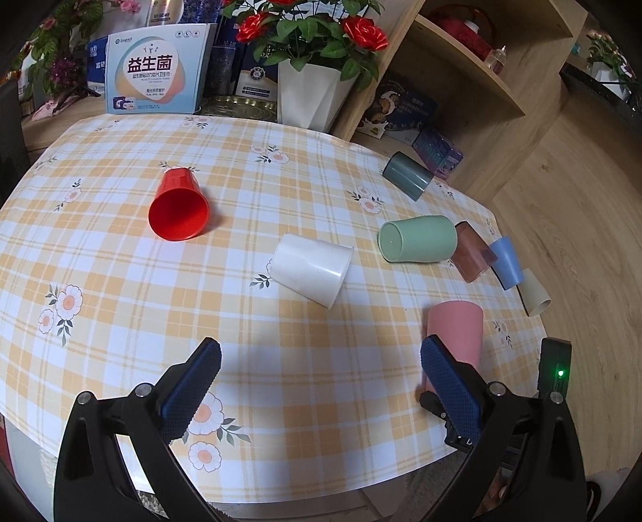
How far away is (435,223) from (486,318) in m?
0.196

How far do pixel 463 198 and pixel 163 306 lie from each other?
735 mm

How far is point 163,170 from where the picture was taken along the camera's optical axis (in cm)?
28.5

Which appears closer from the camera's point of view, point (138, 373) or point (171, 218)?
point (138, 373)

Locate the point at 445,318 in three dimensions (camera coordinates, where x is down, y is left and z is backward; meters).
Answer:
(0.058, -0.140, -0.246)

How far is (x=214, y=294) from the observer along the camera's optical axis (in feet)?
0.719

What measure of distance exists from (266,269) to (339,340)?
0.343ft

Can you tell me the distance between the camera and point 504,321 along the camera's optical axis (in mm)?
366

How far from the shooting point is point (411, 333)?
274mm

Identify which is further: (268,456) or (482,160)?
(482,160)

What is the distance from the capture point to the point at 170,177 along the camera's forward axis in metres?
0.212

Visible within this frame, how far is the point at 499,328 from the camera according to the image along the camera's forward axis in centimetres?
34.6

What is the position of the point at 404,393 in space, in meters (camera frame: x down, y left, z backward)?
(0.134, -0.089, -0.225)

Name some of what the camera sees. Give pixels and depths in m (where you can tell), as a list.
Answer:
- wooden shelf (482, 72)
- flower pot (311, 96): 0.407 m

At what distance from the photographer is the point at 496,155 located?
1.692 ft

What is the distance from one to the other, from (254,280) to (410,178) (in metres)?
0.366

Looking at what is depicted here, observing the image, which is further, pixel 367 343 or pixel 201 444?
pixel 367 343

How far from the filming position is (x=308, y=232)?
0.308 m
